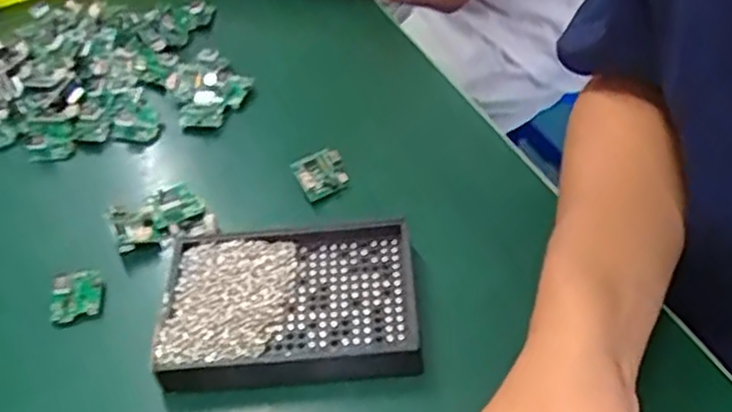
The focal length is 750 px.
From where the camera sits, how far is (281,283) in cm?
42.0

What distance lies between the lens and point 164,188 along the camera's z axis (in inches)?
19.51

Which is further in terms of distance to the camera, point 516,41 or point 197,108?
point 516,41

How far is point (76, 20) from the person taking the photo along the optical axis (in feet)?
2.00

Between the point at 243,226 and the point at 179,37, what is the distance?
0.676 ft

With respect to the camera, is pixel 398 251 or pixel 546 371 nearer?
pixel 546 371

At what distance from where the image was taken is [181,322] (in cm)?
40.2

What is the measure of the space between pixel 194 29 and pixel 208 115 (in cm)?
11.3

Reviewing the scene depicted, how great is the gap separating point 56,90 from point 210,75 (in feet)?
0.36

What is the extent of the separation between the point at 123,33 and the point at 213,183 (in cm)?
17.4

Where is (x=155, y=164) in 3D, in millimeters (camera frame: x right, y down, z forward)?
(-145, -28, 519)

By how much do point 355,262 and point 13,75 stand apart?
1.028 feet

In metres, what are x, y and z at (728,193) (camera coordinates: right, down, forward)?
(0.177, -0.006, 0.364)

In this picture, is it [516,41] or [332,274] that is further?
[516,41]

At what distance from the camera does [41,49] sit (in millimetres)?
577

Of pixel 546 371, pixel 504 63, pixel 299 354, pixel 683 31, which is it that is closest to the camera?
pixel 546 371

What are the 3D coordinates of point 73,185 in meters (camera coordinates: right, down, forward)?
(-0.208, -0.014, 0.538)

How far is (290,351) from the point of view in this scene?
1.291ft

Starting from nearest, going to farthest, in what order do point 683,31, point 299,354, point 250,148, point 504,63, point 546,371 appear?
1. point 546,371
2. point 683,31
3. point 299,354
4. point 250,148
5. point 504,63

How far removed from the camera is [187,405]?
39.7 cm

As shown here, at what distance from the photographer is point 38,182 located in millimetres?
527

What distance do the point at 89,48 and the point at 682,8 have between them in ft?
1.39

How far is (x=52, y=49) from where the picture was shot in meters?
0.57
